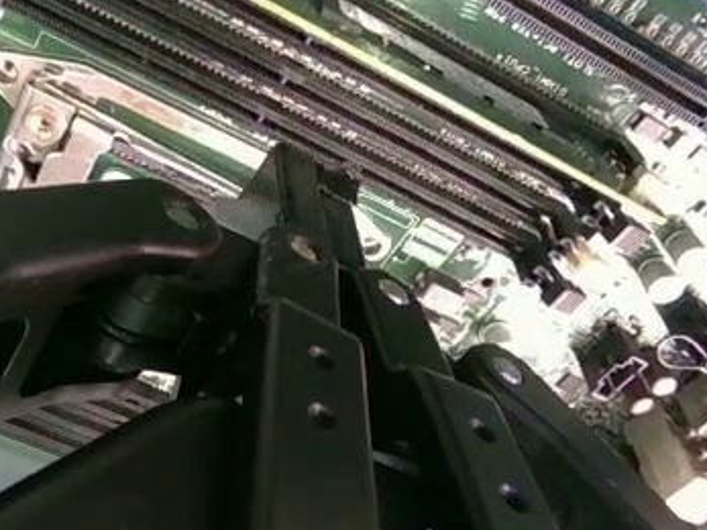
**Question:** Looking at this photo, is the point at [253, 296] or the point at [365, 29] farther from where the picture was taken?
**Answer:** Between the point at [253, 296] and the point at [365, 29], the object deeper in the scene is the point at [365, 29].

**Question:** Guess how far the point at [365, 7] is from the lens.
**Answer:** The estimated depth of the point at [365, 7] from the camera is 156 millimeters.

**Question:** What is the depth value of the point at [96, 500]?
**Answer:** The photo places the point at [96, 500] at a depth of 68 millimeters.

